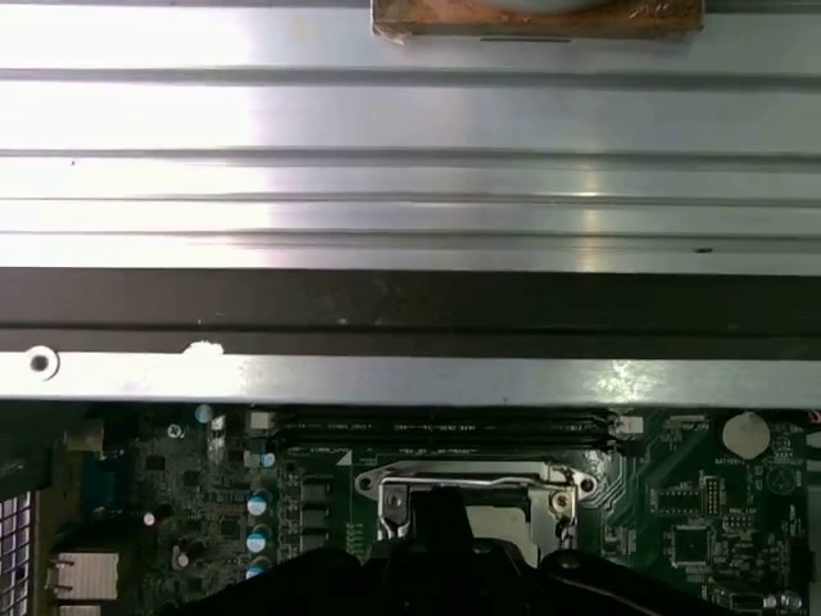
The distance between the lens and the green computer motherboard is 22 cm.
